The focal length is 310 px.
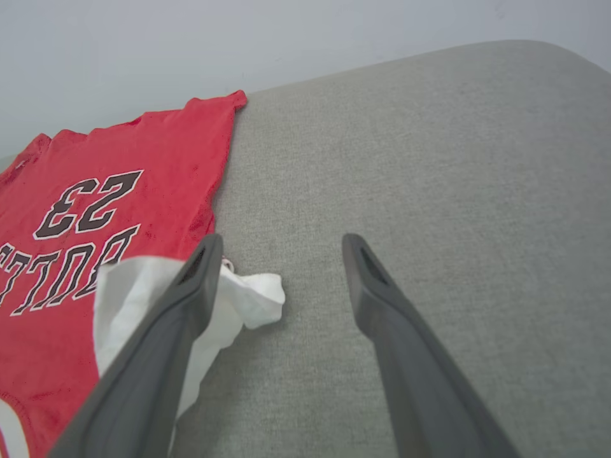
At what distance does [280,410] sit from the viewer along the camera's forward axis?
0.161 metres

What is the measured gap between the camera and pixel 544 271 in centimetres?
18.4

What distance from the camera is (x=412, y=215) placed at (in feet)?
0.724

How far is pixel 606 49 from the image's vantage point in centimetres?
55.3

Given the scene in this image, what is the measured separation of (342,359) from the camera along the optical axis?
0.560 feet

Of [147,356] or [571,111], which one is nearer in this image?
[147,356]

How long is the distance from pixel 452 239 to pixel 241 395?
0.157 metres

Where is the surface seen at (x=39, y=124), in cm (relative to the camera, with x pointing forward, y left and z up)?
(58.3, 55.2, 21.7)

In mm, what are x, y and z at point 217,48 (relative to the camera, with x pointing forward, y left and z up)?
(515, 152, 312)

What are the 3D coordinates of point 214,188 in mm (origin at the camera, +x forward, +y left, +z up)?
(261, 79, 35)

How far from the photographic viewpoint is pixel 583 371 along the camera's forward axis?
152 mm

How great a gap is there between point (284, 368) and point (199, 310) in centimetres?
10.7

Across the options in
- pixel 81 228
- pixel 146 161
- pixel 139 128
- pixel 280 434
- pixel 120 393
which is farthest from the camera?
pixel 139 128

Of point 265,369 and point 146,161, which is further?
point 146,161

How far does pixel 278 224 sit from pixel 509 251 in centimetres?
14.8

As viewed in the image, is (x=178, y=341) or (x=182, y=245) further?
(x=182, y=245)

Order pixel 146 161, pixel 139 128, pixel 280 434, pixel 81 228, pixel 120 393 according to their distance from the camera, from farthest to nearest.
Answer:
pixel 139 128 > pixel 146 161 > pixel 81 228 > pixel 280 434 > pixel 120 393

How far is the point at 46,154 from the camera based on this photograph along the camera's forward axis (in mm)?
392

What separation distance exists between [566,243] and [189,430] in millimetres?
241

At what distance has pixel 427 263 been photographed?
197mm

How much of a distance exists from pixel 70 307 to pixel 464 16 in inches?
25.95

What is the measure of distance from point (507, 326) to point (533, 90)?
0.816 feet

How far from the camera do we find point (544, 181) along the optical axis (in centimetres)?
22.4
